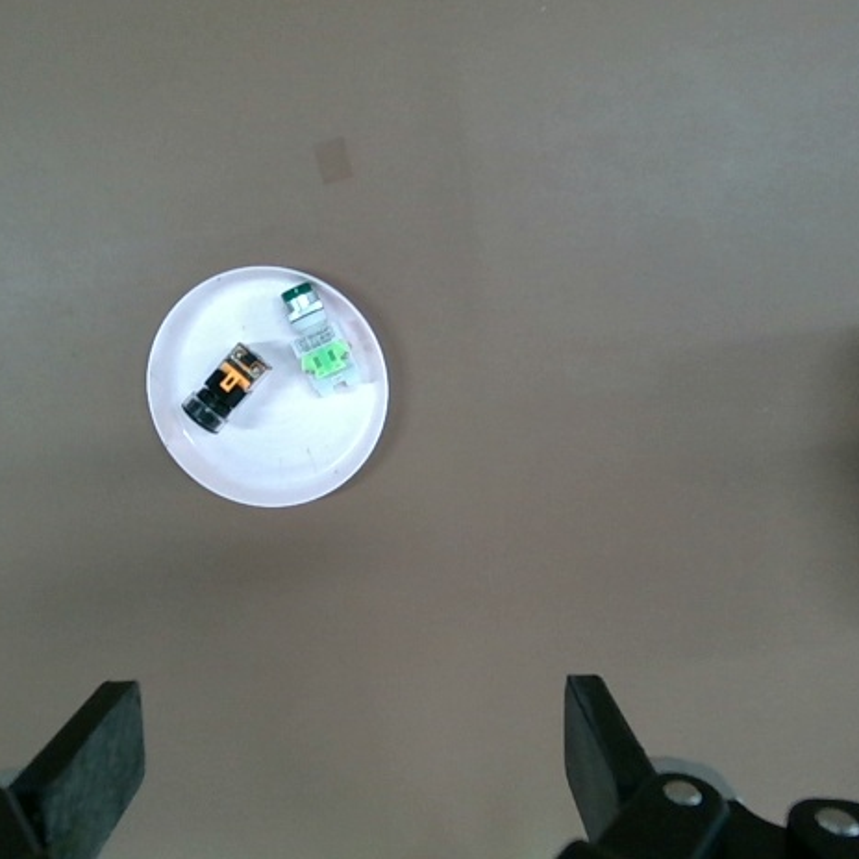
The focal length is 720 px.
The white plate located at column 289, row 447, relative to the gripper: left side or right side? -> left
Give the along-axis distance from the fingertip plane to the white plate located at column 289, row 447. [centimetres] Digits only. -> 40.9
